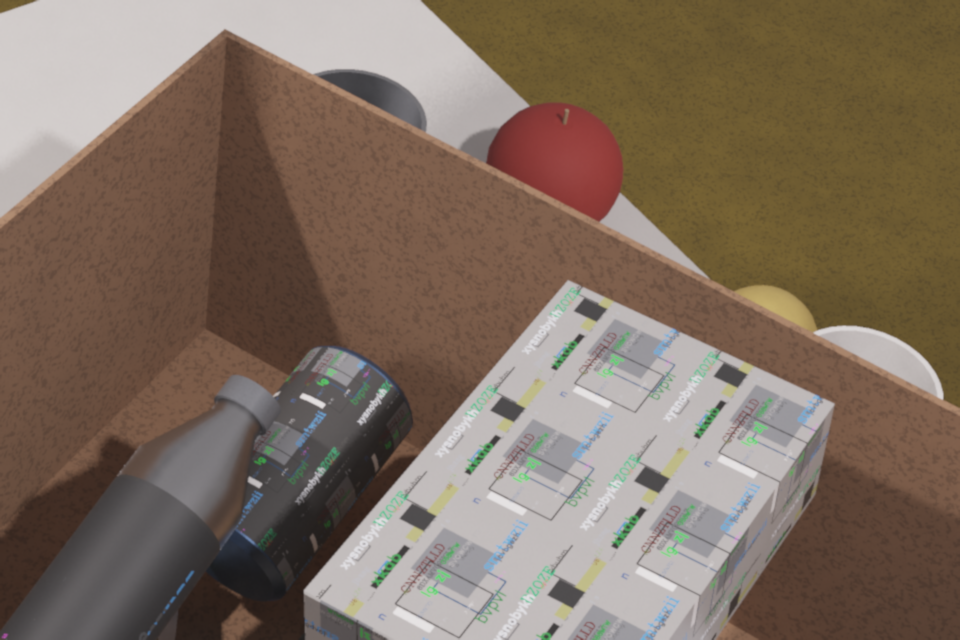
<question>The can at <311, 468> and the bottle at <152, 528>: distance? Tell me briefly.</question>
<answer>roughly 0.4 feet</answer>
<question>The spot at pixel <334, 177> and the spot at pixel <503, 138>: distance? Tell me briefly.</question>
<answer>roughly 0.7 feet</answer>
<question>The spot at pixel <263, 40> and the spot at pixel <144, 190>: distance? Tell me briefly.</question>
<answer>roughly 1.2 feet</answer>
